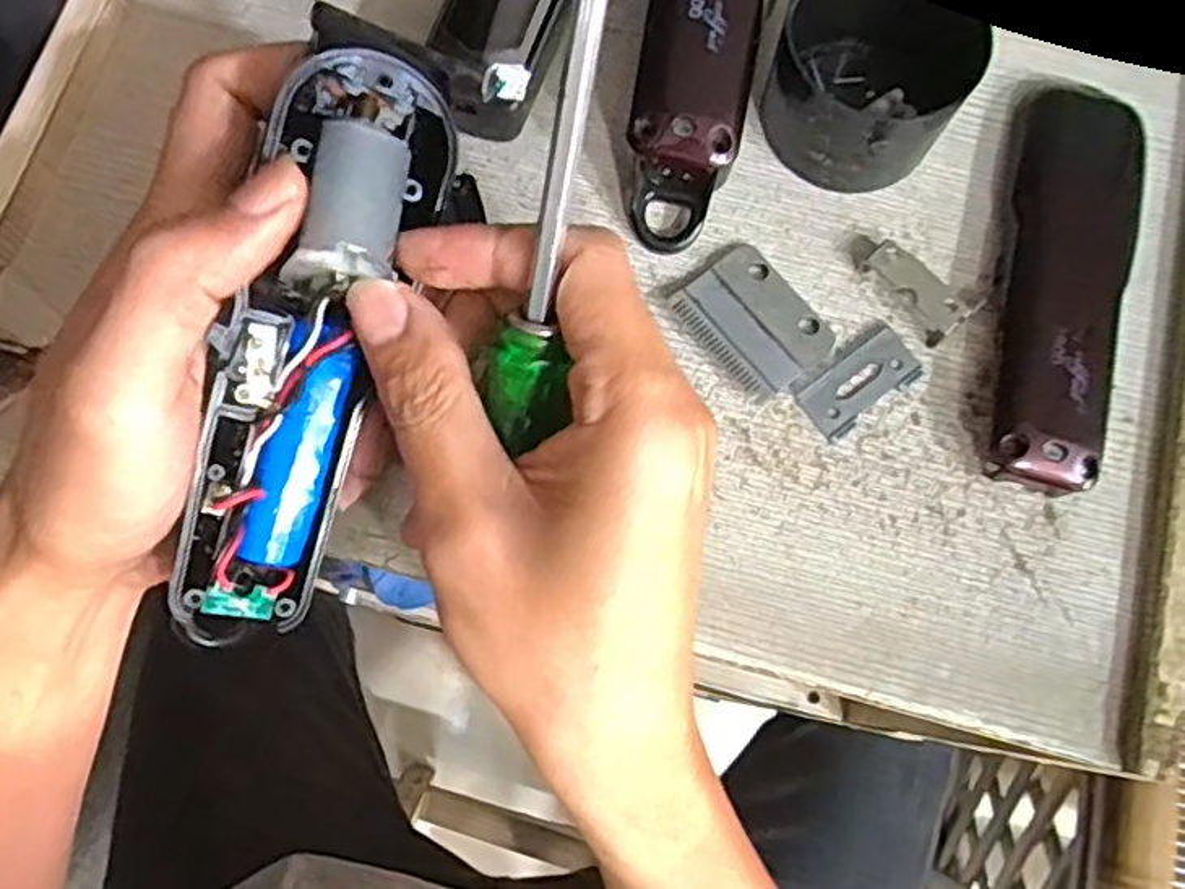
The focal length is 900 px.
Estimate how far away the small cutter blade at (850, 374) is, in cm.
28.9
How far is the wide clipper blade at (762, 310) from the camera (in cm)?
29.4
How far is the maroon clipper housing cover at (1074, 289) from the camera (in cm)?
28.8
